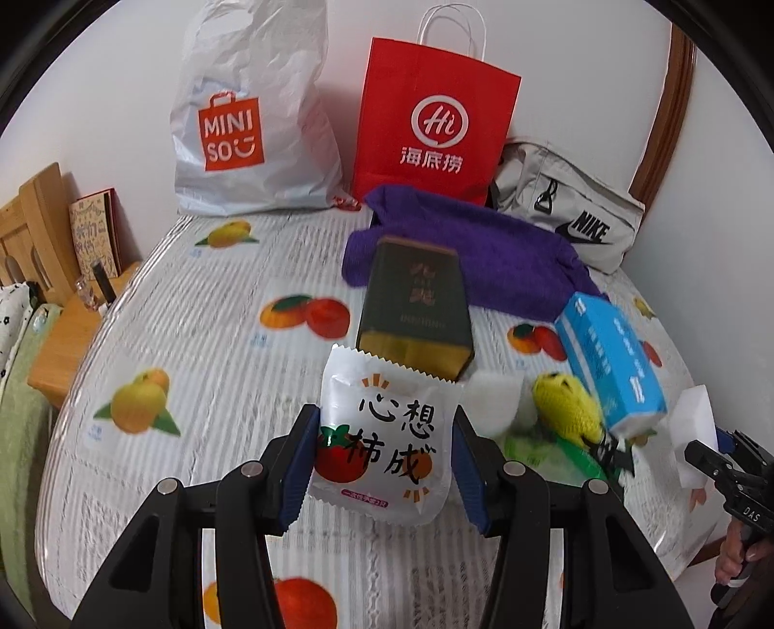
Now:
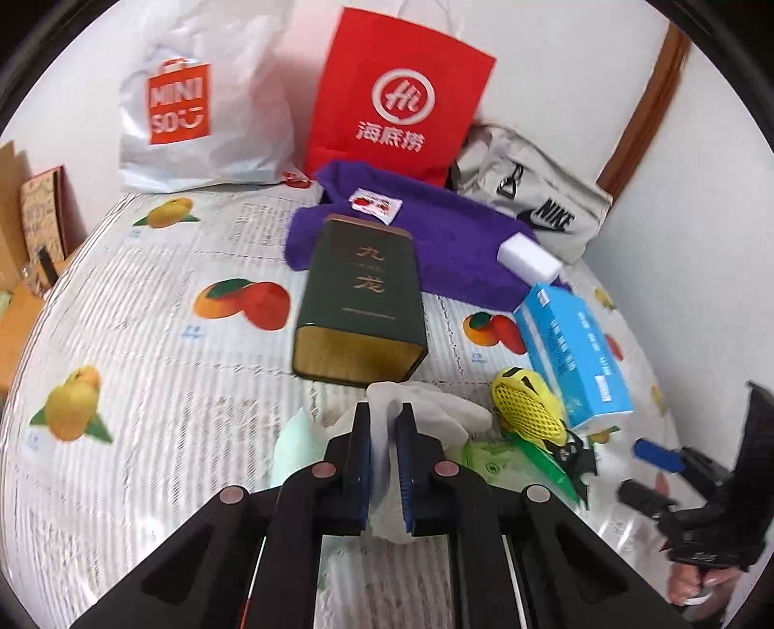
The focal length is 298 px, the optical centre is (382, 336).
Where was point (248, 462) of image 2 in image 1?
hidden
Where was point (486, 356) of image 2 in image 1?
[529, 363]
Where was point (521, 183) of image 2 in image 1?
[556, 198]
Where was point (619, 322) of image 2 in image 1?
[658, 330]
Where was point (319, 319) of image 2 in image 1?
[378, 328]
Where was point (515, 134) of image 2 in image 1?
[547, 150]
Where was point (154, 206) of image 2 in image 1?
[212, 228]
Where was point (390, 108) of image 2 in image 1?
[428, 132]
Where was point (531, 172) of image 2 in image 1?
[565, 186]
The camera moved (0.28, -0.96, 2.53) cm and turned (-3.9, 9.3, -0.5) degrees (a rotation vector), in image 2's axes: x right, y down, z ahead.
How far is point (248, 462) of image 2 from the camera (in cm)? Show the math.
Match in image 1: hidden, so can't triangulate
Depth by eye: about 15.5 cm
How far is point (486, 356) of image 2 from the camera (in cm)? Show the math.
Match in image 1: (529, 363)
Lens distortion: too large to triangulate
Depth by eye: about 27.1 cm
